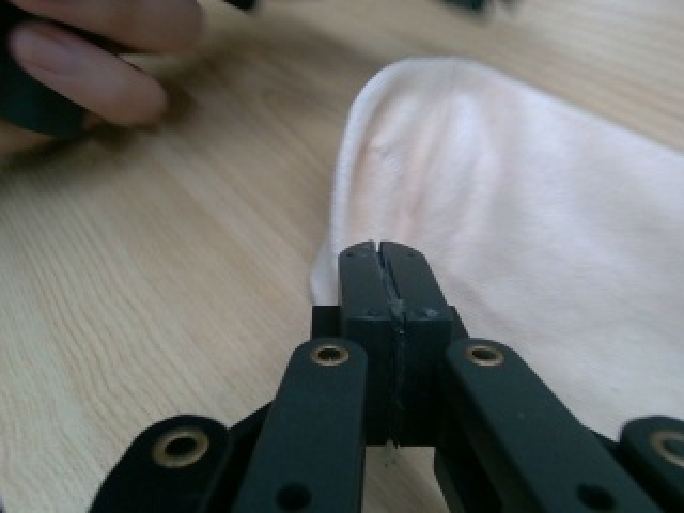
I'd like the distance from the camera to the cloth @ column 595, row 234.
It's 12.0 cm away.
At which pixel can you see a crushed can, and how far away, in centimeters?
I don't see a crushed can.
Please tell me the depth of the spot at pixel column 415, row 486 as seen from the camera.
The depth is 9.0 cm.
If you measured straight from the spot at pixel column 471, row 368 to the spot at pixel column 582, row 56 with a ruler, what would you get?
Straight line: 14.3 cm.
